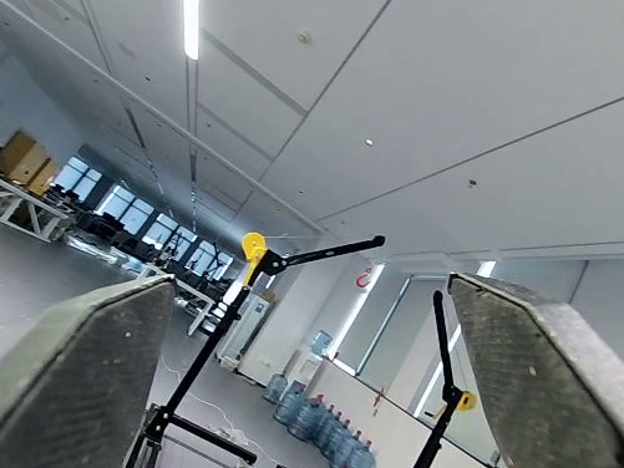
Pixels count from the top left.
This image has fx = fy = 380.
camera to the spot at pixel 517,303 distance pls
A rough figure will do.
Answer:
72 mm.
Straight-line distance, the spot at pixel 597,110 to the spot at pixel 463,298? A rough figure will do.
Answer:
2098 mm.
Kindly provide the distance between the spot at pixel 113,350 and the spot at pixel 551,380. A rough figure will do.
Answer:
77 mm.
From where this photo was taken, how far away is the spot at pixel 463,298? A rough figure will do.
Answer:
97 mm.
Find the depth of the spot at pixel 597,110. A rough figure will do.
Answer:
1722 mm.
How distant is the spot at pixel 506,327 from the spot at pixel 517,303? A rough figure will do.
Answer:
6 mm.
Camera distance of the spot at pixel 491,420? A rough figure will do.
Answer:
80 mm.
I'd like the distance from the camera to the spot at pixel 506,327. A rough figure will do.
Answer:
74 mm.
